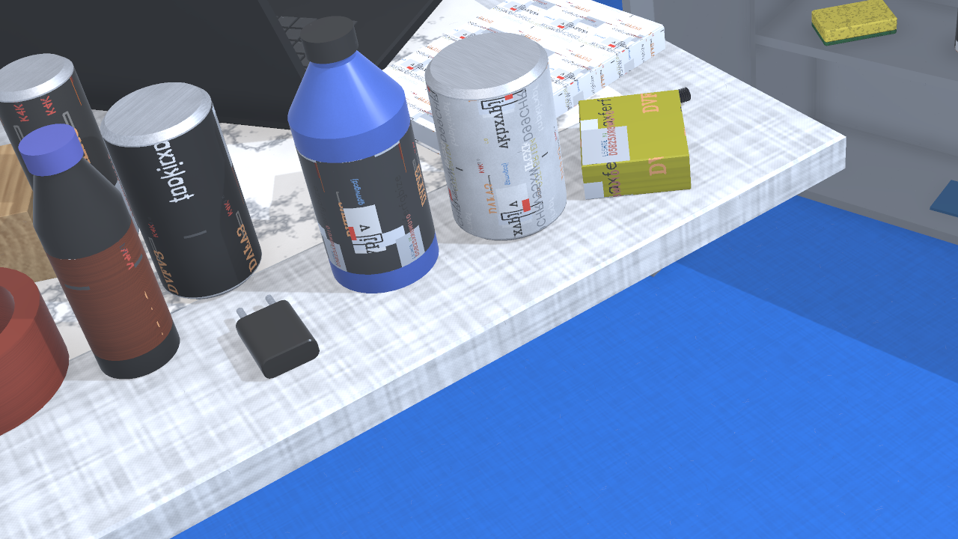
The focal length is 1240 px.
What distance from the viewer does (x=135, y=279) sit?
2.289 ft

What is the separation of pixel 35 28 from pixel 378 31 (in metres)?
0.26

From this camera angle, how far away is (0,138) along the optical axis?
38.69 inches

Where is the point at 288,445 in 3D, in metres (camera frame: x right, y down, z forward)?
(-0.104, 0.096, 0.679)

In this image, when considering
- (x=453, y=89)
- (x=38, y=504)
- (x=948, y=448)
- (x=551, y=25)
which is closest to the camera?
(x=38, y=504)

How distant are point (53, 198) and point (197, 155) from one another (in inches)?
3.61

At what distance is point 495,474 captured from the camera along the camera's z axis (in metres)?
1.76

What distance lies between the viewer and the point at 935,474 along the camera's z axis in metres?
1.64

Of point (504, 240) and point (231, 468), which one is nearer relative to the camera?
point (231, 468)

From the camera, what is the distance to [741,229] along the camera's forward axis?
209.9cm

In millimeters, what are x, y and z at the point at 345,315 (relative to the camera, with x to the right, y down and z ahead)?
(-80, 28, 745)

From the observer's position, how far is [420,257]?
75.5 centimetres

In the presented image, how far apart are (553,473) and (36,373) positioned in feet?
3.65

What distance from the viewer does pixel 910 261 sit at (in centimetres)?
197.1

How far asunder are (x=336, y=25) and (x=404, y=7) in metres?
0.35

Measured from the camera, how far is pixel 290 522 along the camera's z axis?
5.728 feet

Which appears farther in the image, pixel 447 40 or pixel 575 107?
pixel 447 40
